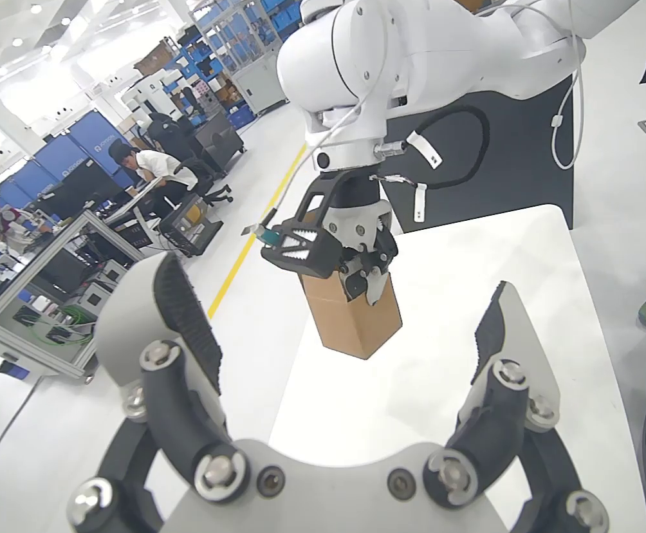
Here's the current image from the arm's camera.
Who's farther from the camera here, the carton at (356, 320) or point (251, 164)? point (251, 164)
For this image, determine the depth of point (356, 187). [metres] Digits only. 0.306
Tell which is farther away: point (172, 106) or point (17, 138). point (17, 138)
How far from the camera would you say point (302, 71) is (metres)? Digits only. 0.281
